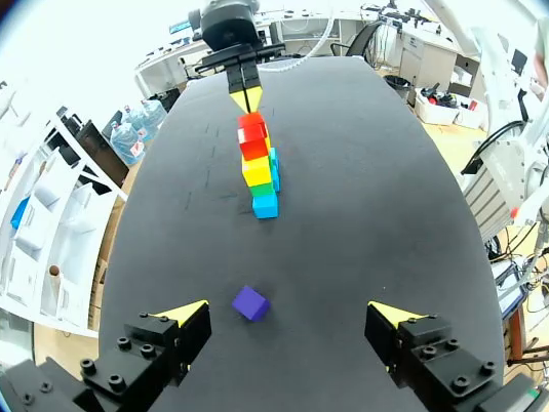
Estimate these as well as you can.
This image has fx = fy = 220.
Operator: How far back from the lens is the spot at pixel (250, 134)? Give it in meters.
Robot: About 0.250 meters.
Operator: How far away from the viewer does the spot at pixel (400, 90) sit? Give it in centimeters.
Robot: It's roughly 147.4 centimeters from the lens.
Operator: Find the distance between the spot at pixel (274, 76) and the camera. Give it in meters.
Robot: Depth: 0.612 meters.
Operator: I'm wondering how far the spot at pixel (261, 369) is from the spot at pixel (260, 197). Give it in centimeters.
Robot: It comes to 22.8 centimeters.
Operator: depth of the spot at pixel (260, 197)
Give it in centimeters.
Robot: Maybe 30.1 centimeters.
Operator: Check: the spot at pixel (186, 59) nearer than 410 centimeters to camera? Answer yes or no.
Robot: Yes
